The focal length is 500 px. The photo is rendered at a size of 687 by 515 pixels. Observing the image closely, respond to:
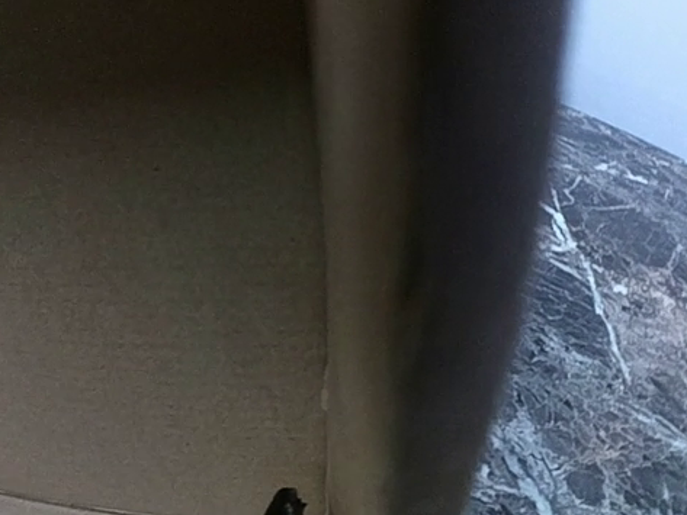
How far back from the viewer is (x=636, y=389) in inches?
7.10

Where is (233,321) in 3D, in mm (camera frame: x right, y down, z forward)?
(-19, 11, 83)

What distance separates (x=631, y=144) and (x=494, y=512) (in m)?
0.35

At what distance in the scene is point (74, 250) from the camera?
7.5 cm

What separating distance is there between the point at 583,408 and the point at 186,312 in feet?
0.53

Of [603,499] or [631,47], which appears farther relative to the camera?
[631,47]

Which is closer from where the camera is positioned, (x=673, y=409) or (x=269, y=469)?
(x=269, y=469)

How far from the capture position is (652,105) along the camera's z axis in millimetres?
387

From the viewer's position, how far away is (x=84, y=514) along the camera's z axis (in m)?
0.12

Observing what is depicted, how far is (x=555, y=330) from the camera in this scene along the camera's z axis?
0.21m

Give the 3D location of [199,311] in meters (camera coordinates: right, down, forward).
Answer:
(-0.024, 0.009, 0.082)

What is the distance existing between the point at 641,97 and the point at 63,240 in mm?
479

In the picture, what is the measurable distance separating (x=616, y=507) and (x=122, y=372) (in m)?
0.16

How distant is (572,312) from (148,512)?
19.5cm

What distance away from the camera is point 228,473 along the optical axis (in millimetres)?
109

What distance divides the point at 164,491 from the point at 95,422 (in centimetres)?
3.0

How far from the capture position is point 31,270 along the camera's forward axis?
7.7 centimetres

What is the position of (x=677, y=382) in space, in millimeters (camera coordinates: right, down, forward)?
(148, 56, 182)

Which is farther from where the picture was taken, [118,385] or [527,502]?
[527,502]

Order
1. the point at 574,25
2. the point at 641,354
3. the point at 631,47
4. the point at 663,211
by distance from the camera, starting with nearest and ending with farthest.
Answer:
the point at 641,354
the point at 663,211
the point at 631,47
the point at 574,25

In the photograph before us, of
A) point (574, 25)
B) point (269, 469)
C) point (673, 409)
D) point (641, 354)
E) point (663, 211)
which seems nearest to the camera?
point (269, 469)

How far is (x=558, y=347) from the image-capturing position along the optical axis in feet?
0.66

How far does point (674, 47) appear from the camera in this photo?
0.35 metres
